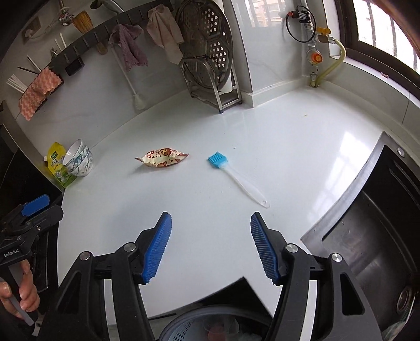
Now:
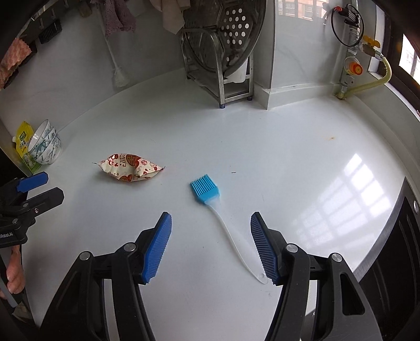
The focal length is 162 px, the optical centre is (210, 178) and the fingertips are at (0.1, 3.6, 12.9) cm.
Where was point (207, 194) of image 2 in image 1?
[219, 161]
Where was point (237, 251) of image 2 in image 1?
[245, 190]
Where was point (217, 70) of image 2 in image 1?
[212, 86]
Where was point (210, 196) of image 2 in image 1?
[221, 161]
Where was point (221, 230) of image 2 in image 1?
[233, 180]
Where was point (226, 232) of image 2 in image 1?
[236, 180]
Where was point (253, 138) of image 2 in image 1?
[246, 127]
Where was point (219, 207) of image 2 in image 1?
[228, 167]
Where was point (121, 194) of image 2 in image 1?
[159, 176]
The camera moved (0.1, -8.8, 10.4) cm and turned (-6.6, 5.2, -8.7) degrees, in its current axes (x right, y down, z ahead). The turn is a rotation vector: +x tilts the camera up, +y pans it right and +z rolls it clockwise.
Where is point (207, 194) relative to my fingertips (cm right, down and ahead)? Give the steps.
Same point in image 1: (219, 161)
Lens distortion: small
With the camera's turn undone = (219, 161) rotated by (6.6, -5.2, 8.7) degrees = (208, 142)
Shift in y = 142 - 194 = -52 px
Pixels from centre = 142 - 178 = -36 px
Depth = (focal length * move down - pixels from centre * move ahead) / shift = (162 * (-8.8) - (-36) * 10.4) / (-52) = (-1425.6 - (-374.4)) / (-52) = -1051.2 / (-52) = 20.2 cm
Right of the camera = (x - centre x) * depth / focal length = (207 - 210) * 20.2 / 162 = -0.4 cm
Down from the camera = (y - centre y) * depth / focal length = (194 - 178) * 20.2 / 162 = 2.0 cm
Offset = (right, down, depth) - fingertips = (-0.4, 2.0, 20.2) - (0.1, 3.6, 12.9) = (-0.5, -1.6, 7.3) cm
Between the fingers? no
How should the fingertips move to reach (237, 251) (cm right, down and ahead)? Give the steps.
Same point in image 1: (245, 190)
Lens distortion: too large to triangulate
Depth by eye: about 17.0 cm
Right of the camera: about 3.0 cm
Down from the camera: about 8.3 cm
Offset = (right, down, depth) - fingertips = (3.0, 8.3, 17.0) - (0.1, 3.6, 12.9) = (2.9, 4.7, 4.1) cm
Between the fingers? no
